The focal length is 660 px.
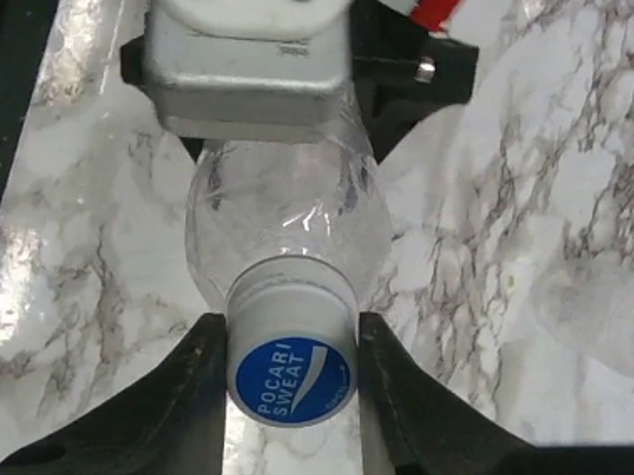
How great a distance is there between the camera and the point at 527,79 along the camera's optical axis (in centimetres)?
44.2

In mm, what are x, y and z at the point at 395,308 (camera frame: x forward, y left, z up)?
(442, -53, -48)

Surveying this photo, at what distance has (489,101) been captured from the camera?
439 mm

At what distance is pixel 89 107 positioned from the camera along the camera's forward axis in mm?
400

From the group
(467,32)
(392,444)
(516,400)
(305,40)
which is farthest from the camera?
(516,400)

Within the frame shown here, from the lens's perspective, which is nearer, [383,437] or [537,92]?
[383,437]

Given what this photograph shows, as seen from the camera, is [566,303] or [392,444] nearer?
[392,444]

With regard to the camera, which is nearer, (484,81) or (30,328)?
(30,328)

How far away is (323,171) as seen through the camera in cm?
16.7

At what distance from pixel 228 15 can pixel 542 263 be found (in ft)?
1.231

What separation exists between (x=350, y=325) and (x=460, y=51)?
0.312 feet

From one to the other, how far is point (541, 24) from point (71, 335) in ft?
1.207

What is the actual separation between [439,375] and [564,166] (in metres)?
0.168

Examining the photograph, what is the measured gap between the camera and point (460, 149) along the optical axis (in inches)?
17.28

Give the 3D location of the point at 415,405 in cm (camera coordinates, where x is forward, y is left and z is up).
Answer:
(9.2, -1.4, -2.4)

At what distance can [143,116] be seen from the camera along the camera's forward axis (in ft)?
1.328

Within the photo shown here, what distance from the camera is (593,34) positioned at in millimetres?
447

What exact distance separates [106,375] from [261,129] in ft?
1.038

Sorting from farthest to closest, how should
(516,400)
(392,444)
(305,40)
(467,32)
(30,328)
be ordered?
1. (516,400)
2. (467,32)
3. (30,328)
4. (305,40)
5. (392,444)

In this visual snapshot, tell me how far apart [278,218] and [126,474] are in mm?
102

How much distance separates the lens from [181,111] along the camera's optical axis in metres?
0.137

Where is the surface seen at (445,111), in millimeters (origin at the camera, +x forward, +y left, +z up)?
(435, -85, 84)

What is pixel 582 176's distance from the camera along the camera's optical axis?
45.5 centimetres
